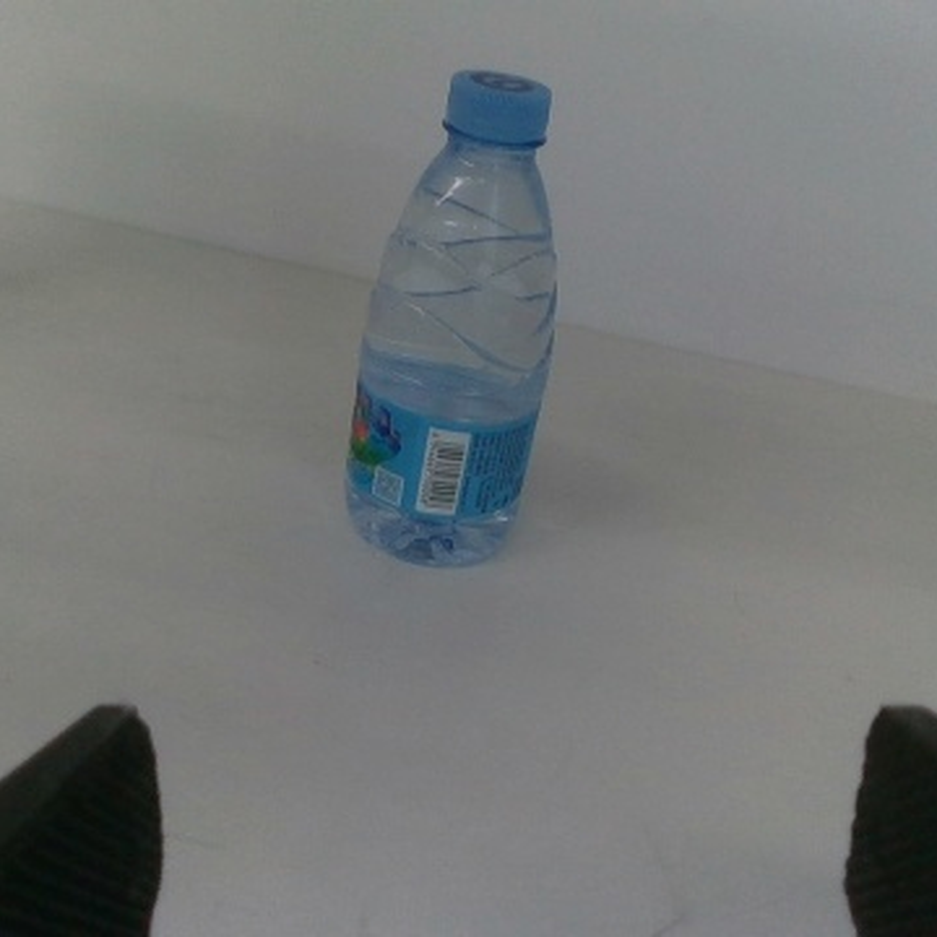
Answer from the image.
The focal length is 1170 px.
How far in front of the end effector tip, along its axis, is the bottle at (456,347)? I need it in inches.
Around 10.7 in
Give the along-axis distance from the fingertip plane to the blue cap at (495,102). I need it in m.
Around 0.267 m
